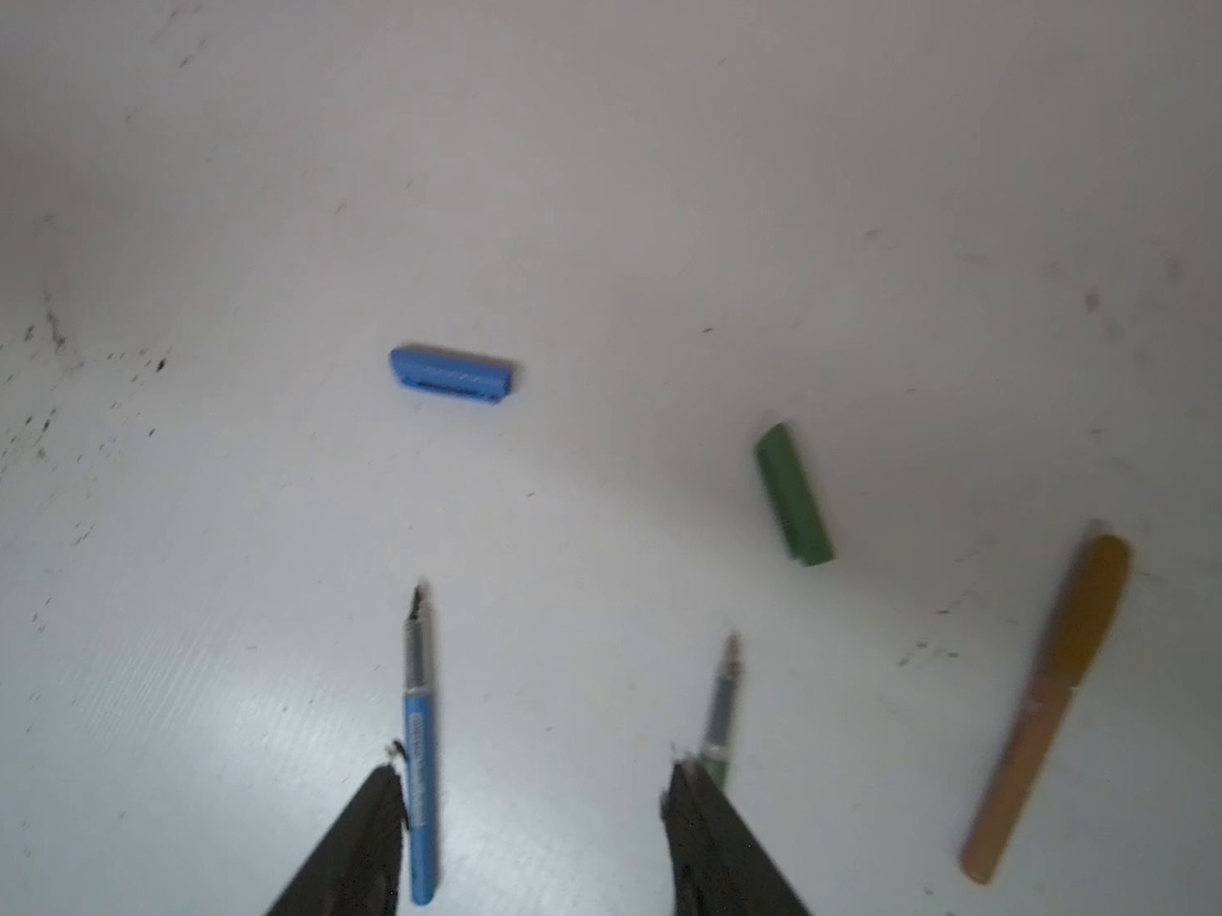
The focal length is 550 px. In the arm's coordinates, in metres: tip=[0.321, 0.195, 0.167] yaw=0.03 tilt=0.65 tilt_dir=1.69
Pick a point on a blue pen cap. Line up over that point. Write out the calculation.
Blue pen cap: pixel (433, 372)
Going straight down, the gripper lands at: (554, 666)
Offset right in the picture ≈ -0.055 m
Offset up in the picture ≈ 0.125 m
Picture right, in the arm's axes = (cos(yaw), sin(yaw)) = (cos(0.03), sin(0.03)) = (1.000, 0.030)
Picture up, in the arm's axes = (-sin(yaw), cos(yaw)) = (-0.030, 1.000)
Move = offset right × picture right + offset up × picture up = -0.055 × (1.000, 0.030) + 0.125 × (-0.030, 1.000) = (-0.059, 0.123) m
Goal = tip + move = (0.321, 0.195) + (-0.059, 0.123) = (0.262, 0.318) m
Length of the move = √((-0.059)² + 0.123²) = 0.136 m
Lined up already (within 0.02 m)? 0.136 ≥ 0.02, so no
